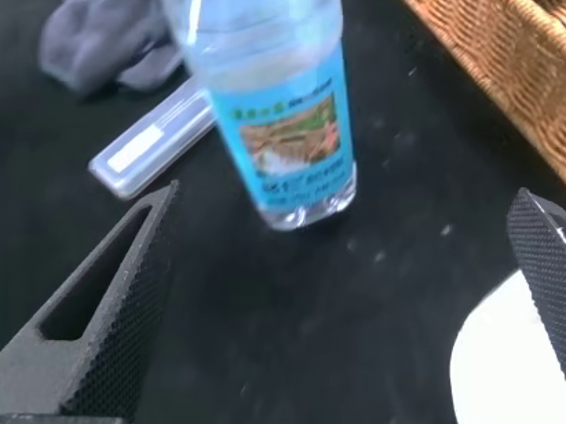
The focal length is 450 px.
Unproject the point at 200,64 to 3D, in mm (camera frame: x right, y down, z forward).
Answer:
(-27, -49, 153)

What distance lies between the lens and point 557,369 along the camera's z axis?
0.516 ft

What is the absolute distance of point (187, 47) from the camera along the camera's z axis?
0.15 meters

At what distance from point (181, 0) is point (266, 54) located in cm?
3.2

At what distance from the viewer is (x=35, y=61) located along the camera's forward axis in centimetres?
36.7

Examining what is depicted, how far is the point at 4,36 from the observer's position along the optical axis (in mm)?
392

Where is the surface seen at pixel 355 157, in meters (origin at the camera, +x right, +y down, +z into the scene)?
(0.044, -0.032, 0.265)

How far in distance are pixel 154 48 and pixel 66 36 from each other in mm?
71

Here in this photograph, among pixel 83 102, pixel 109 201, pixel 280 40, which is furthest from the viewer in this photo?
pixel 83 102

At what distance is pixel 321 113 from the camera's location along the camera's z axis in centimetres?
17.8

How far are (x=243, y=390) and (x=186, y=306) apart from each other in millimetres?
54

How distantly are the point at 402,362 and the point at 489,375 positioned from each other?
40 millimetres

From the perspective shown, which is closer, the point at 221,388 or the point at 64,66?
the point at 221,388

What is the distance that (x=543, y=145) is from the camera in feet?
0.75

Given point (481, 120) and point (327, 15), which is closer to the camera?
point (327, 15)

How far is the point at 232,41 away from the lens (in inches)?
5.74

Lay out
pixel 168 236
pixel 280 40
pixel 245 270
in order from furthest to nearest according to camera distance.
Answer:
pixel 245 270, pixel 280 40, pixel 168 236

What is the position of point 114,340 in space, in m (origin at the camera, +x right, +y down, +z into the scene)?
(-0.031, 0.024, 0.085)

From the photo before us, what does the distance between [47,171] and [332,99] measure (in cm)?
21.6

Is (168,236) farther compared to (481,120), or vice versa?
(481,120)

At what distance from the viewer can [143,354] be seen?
0.322ft

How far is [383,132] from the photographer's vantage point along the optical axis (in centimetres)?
27.1
